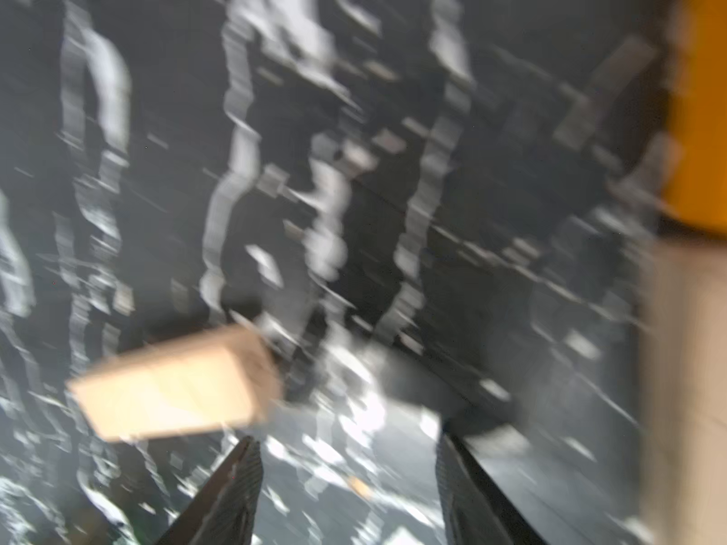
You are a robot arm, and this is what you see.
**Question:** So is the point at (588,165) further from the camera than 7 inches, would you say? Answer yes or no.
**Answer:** no

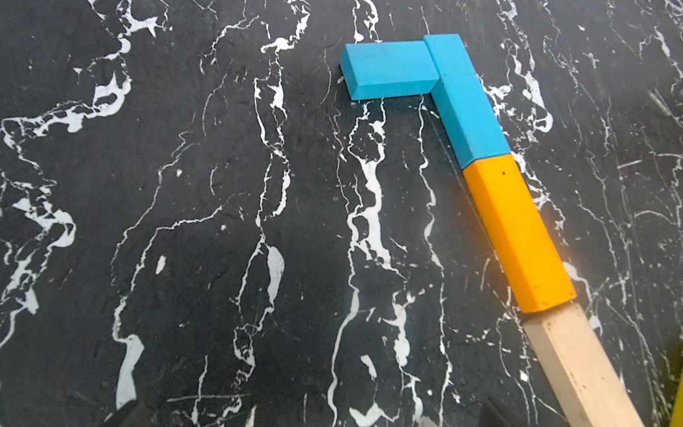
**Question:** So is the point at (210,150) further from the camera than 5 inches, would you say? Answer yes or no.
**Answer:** yes

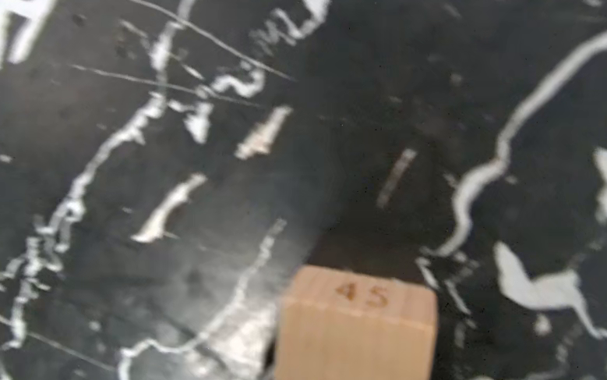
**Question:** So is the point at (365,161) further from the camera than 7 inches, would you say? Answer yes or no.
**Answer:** no

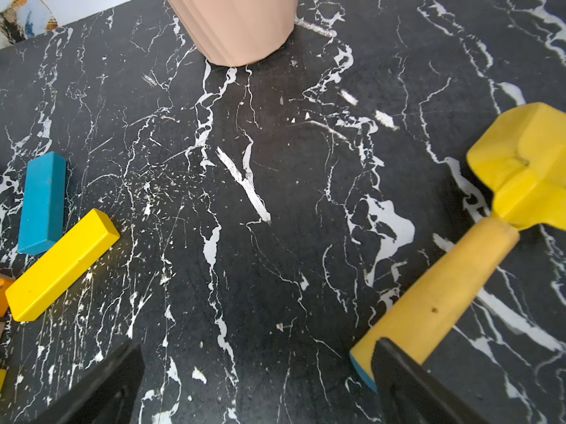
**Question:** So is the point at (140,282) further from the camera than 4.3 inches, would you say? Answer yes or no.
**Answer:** yes

